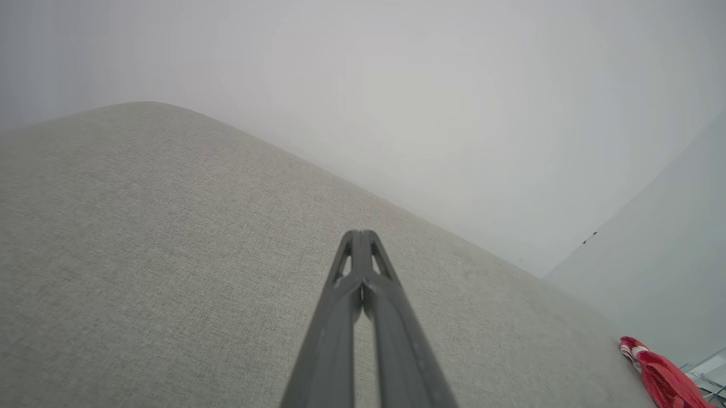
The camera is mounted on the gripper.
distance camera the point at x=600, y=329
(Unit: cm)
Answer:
49.1 cm.
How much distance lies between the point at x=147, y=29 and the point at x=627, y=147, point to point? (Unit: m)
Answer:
1.071 m.
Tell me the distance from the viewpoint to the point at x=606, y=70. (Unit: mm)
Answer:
553 mm.
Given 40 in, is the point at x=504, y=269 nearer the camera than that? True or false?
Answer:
True.
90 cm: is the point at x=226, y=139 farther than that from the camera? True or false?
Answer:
False.
